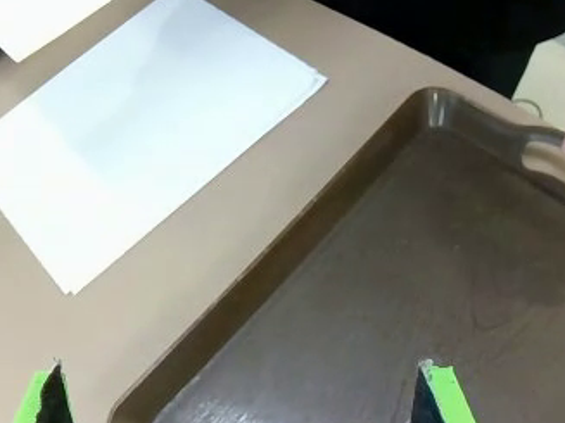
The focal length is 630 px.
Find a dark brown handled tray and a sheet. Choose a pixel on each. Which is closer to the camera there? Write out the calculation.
Dark brown handled tray: at (448, 252), depth ≈ 45.3 cm
Sheet: at (140, 123), depth ≈ 57.6 cm
Depths: 45.3 < 57.6
Answer: dark brown handled tray
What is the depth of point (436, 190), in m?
0.482
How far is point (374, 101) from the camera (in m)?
0.546
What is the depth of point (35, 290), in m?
0.498
